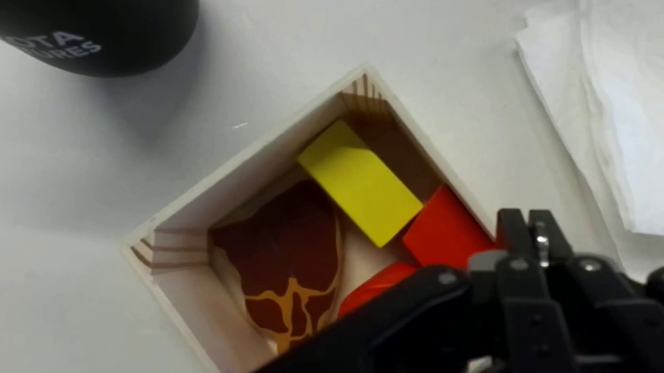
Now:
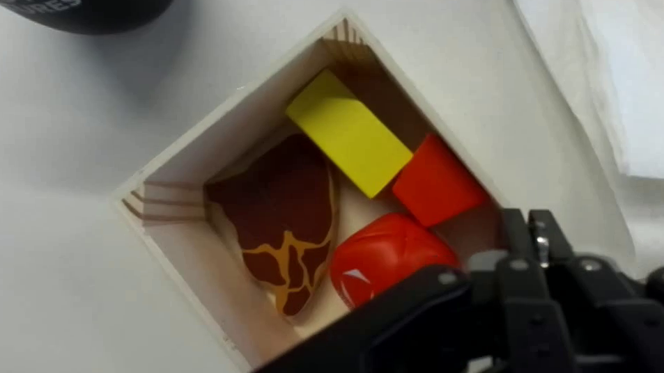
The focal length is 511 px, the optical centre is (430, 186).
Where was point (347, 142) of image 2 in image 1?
[358, 191]
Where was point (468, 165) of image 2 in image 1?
[480, 219]
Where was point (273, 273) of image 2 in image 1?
[276, 321]
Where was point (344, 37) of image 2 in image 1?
[363, 92]
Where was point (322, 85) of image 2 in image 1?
[336, 134]
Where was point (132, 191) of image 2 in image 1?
[142, 239]
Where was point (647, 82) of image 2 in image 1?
[649, 140]
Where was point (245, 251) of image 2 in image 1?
[248, 297]
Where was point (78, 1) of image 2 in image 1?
[98, 47]
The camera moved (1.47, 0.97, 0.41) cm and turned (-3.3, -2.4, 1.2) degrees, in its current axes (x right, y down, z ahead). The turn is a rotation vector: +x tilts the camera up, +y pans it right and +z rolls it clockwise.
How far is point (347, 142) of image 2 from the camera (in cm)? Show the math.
Same point in image 1: (358, 191)
Lens distortion: small
With the camera's turn undone = (358, 191) rotated by (3.3, 2.4, -1.2) degrees = (379, 163)
Shift in x = 379 − 347 = 32 px
Pixels from centre = 379 − 430 = -51 px
Depth = (focal length × move right − pixels from centre × move ahead) ÷ shift = (511 × 1.47 − (-51) × 0.41) ÷ 32 = (751.17 − (-20.91)) ÷ 32 = 772.08 ÷ 32 = 24.1 cm
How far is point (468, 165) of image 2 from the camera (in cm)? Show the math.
Same point in image 1: (480, 219)
Lens distortion: small
With the camera's turn undone = (480, 219) rotated by (3.3, 2.4, -1.2) degrees = (502, 188)
Shift in x = 502 − 468 = 34 px
Pixels from centre = 502 − 430 = 72 px
Depth = (focal length × move right − pixels from centre × move ahead) ÷ shift = (511 × 1.47 − 72 × 0.41) ÷ 34 = (751.17 − 29.52) ÷ 34 = 721.65 ÷ 34 = 21.2 cm
